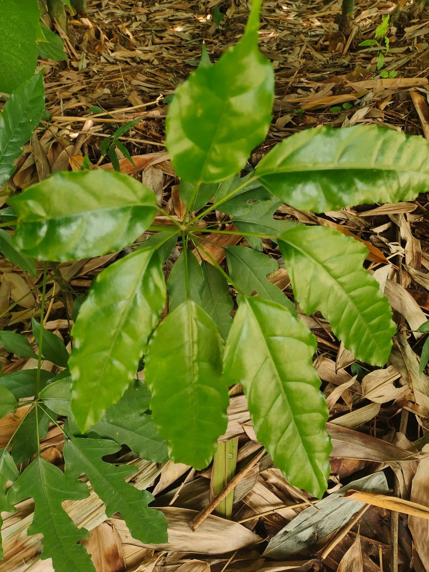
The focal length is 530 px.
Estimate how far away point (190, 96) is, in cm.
27.6
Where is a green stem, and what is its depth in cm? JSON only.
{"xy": [186, 263], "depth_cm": 35.1}
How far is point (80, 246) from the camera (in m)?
0.29
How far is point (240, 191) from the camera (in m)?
0.48
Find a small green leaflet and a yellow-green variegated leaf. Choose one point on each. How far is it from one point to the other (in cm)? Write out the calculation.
Small green leaflet: pixel (282, 390), depth ≈ 33.5 cm
Yellow-green variegated leaf: pixel (339, 289), depth ≈ 35.1 cm
Gap across the image ≈ 7.5 cm
Depth gap = 35.1 - 33.5 = 1.6 cm
Straight-line distance = √(gap across the image² + depth gap²) = √(7.5² + 1.6²) = 7.7 cm
